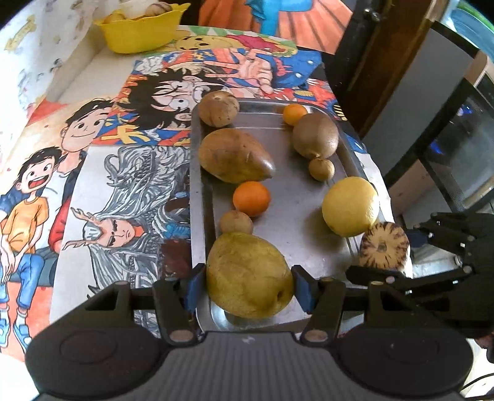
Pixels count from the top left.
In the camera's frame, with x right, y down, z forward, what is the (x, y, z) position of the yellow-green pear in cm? (-0.1, 3.4, 11.9)
